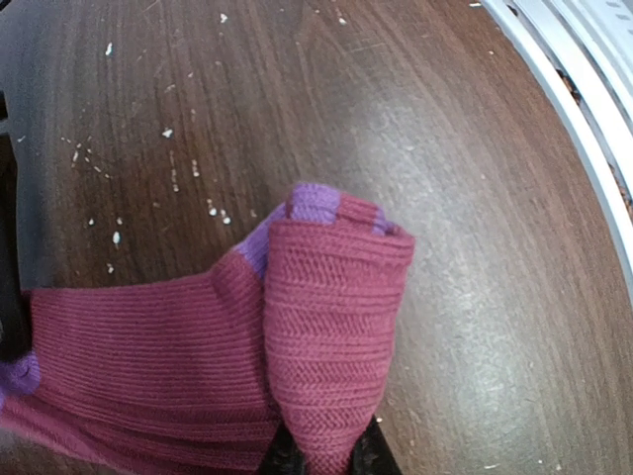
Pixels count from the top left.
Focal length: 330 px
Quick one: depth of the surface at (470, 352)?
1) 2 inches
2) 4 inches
2) 4 inches
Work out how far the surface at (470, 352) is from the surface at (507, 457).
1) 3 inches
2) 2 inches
2) 2 inches
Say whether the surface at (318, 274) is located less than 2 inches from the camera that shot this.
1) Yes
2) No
2) No
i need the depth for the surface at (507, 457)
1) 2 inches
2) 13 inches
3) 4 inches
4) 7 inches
3) 4 inches
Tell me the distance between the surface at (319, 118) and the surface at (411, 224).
2 inches
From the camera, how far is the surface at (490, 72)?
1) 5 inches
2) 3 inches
1) 5 inches
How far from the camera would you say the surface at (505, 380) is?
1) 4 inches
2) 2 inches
1) 4 inches
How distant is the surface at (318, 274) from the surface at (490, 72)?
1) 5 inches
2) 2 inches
1) 5 inches
